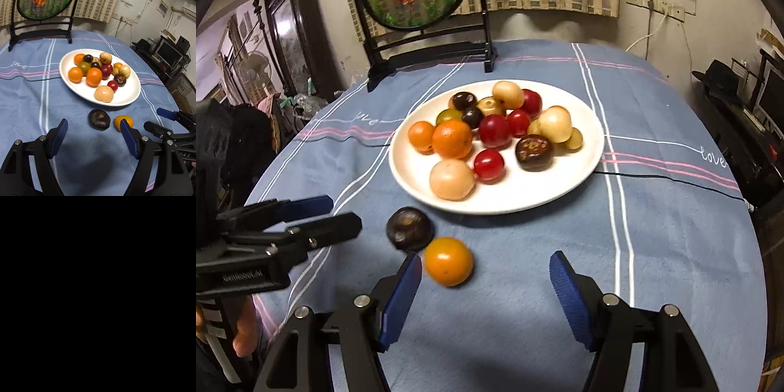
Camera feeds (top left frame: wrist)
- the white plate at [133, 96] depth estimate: 24 centimetres
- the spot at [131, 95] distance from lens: 25 centimetres
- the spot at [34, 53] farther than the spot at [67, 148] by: 13 centimetres
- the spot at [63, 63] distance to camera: 24 centimetres
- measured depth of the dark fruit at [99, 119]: 18 centimetres
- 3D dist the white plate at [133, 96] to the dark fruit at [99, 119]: 12 centimetres
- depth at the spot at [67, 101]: 20 centimetres
